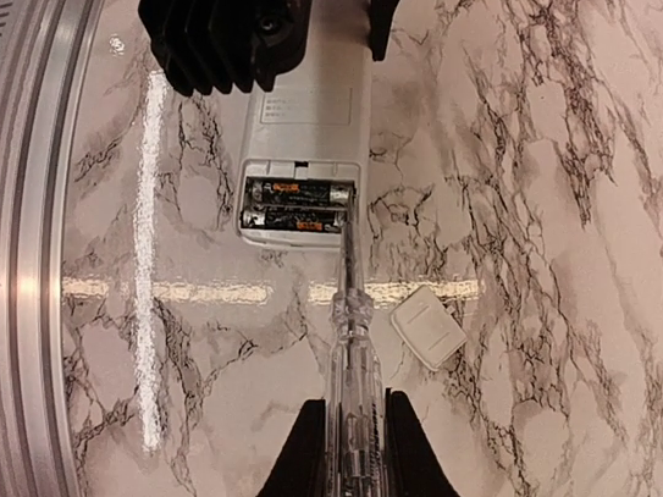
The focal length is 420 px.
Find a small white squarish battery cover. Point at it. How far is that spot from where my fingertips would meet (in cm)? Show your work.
Where the fingertips would meet: at (352, 412), depth ~ 9.4 cm
Small white squarish battery cover: at (429, 329), depth ~ 26.1 cm
Forward = object depth - fingertip depth = 26.1 - 9.4 = 16.7 cm
Right of the fingertips ~ 5.4 cm
Down from the fingertips ~ 3.1 cm
Straight-line distance = sqrt(forward**2 + right**2 + down**2) = sqrt(16.7**2 + 5.4**2 + 3.1**2) = 17.8 cm
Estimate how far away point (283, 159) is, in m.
0.17
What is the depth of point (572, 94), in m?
0.32
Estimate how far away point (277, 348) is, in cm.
24.7
